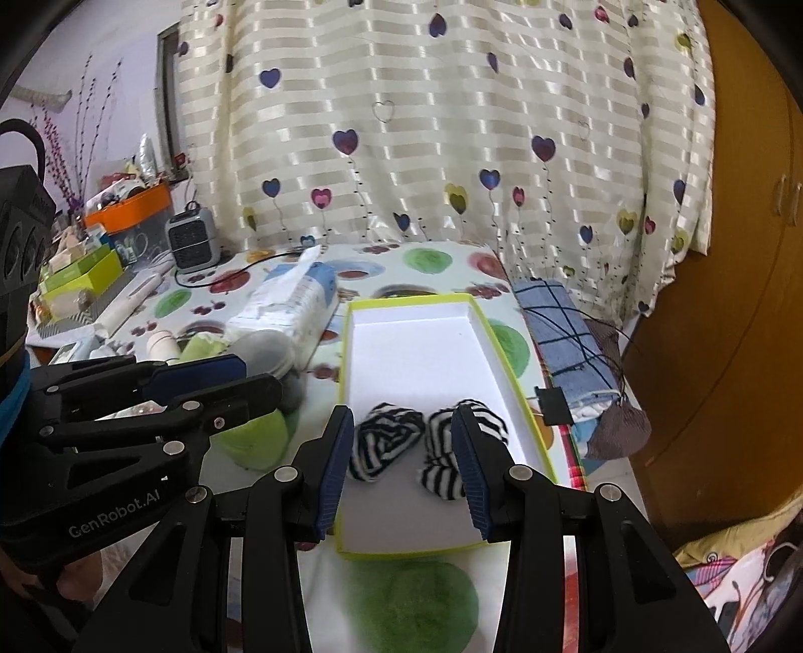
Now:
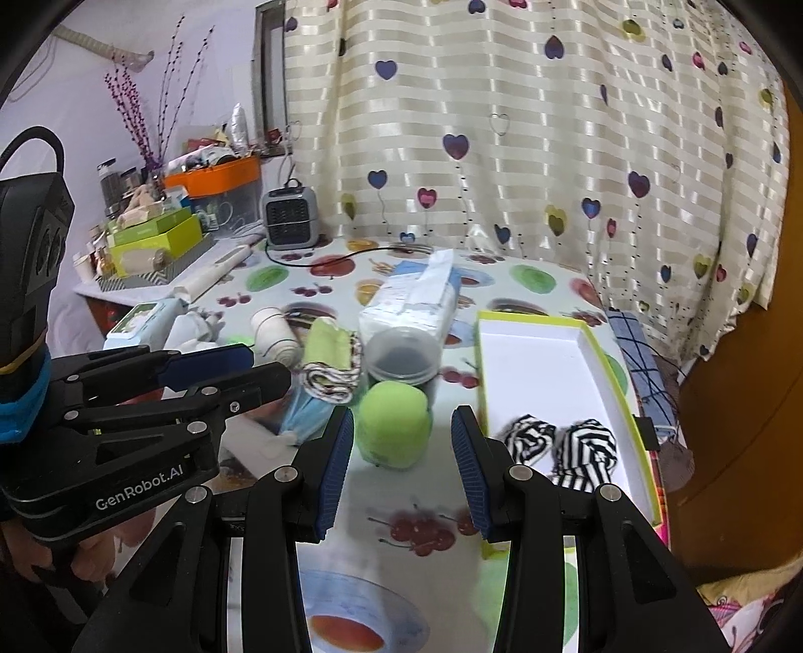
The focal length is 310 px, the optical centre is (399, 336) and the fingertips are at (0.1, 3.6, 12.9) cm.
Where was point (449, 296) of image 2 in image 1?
[313, 292]
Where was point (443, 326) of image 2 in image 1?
[307, 323]
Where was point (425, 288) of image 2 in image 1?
[280, 288]
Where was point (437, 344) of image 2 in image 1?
[295, 342]
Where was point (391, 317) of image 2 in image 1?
[252, 323]
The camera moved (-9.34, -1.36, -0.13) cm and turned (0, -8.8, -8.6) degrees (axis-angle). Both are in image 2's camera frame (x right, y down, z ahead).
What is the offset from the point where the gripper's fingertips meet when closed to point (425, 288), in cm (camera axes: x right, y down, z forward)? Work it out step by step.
Same point in image 1: (280, 288)
Lens distortion: too large to triangulate
Depth by eye ≈ 31.8 cm
Right of the camera = (x − centre x) × depth / focal length = (425 − 399) × 31.8 / 310 = 2.7 cm
Down from the camera = (y − centre y) × depth / focal length = (288 − 336) × 31.8 / 310 = -4.9 cm
From the fingertips = (right, down, depth) − fingertips = (2.7, -4.9, 31.8) − (0.1, 3.6, 12.9) = (2.6, -8.5, 18.9) cm
Would closing now pinch that exact spot? no
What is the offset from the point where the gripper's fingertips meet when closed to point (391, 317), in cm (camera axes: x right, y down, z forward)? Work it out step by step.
Same point in image 1: (252, 323)
Lens distortion: too large to triangulate
Depth by eye ≈ 31.5 cm
Right of the camera = (x − centre x) × depth / focal length = (391 − 399) × 31.5 / 310 = -0.8 cm
Down from the camera = (y − centre y) × depth / focal length = (317 − 336) × 31.5 / 310 = -1.9 cm
From the fingertips = (right, down, depth) − fingertips = (-0.8, -1.9, 31.5) − (0.1, 3.6, 12.9) = (-0.9, -5.5, 18.6) cm
Would closing now pinch that exact spot? no
